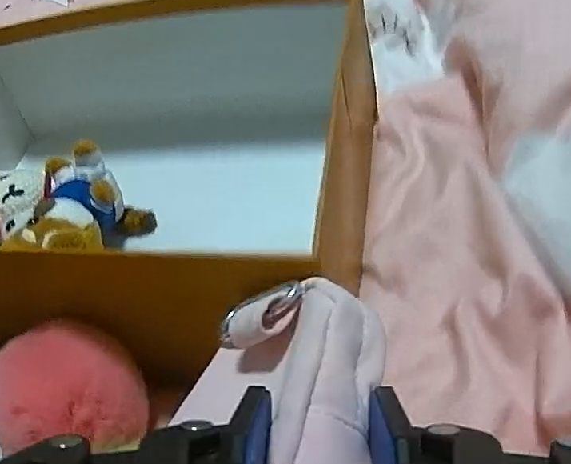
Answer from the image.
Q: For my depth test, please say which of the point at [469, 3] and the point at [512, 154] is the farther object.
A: The point at [469, 3]
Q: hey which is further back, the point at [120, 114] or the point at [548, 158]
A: The point at [120, 114]
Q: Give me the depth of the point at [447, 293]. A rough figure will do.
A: 31 centimeters
